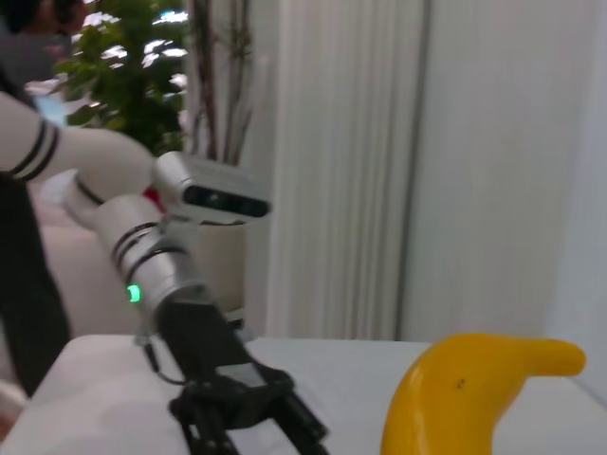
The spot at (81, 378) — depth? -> 0.606 m
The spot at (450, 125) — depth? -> 1.574 m
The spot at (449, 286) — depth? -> 1.520 m
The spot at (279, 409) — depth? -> 0.345 m
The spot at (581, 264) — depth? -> 0.692 m
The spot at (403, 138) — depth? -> 1.823 m
